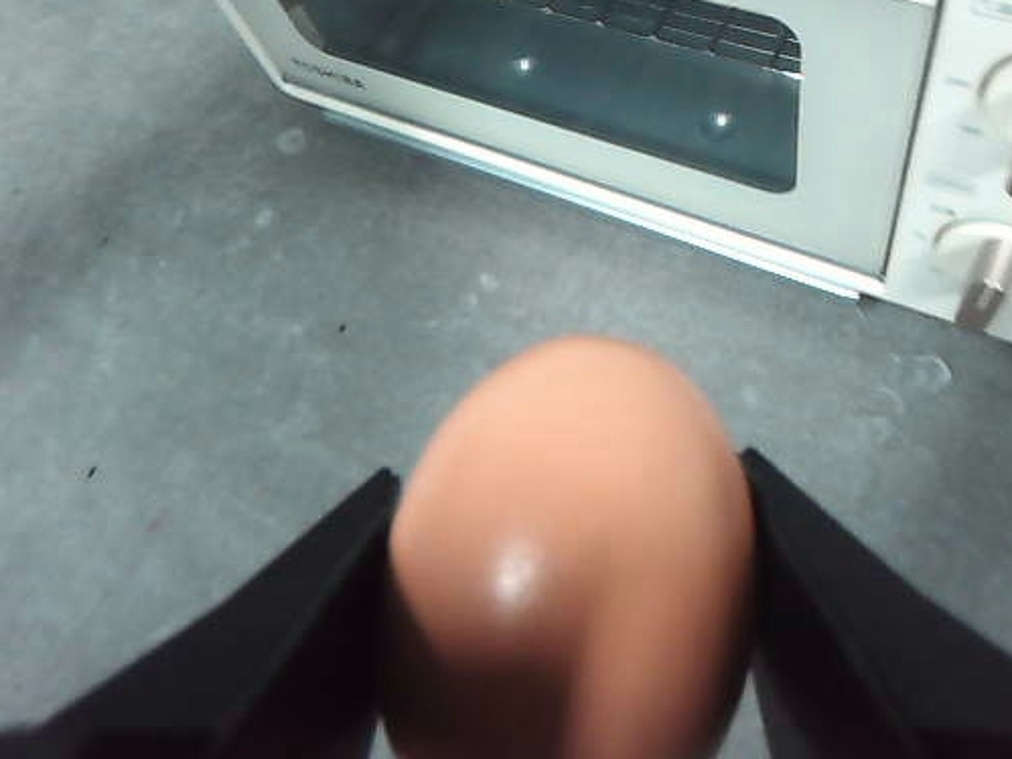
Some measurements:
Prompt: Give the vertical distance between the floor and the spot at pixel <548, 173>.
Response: 29 mm

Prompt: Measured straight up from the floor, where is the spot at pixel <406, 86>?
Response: 58 mm

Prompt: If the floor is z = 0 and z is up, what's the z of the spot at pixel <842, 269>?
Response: 33 mm

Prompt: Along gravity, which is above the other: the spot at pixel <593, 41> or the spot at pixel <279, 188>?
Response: the spot at pixel <593, 41>

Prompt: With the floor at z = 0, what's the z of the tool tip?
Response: 225 mm

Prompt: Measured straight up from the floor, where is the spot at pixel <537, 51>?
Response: 21 mm

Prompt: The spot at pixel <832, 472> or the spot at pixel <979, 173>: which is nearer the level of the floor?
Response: the spot at pixel <832, 472>

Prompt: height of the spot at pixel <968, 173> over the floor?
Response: 118 mm

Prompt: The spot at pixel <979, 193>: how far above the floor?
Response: 109 mm

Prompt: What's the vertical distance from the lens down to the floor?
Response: 345 mm

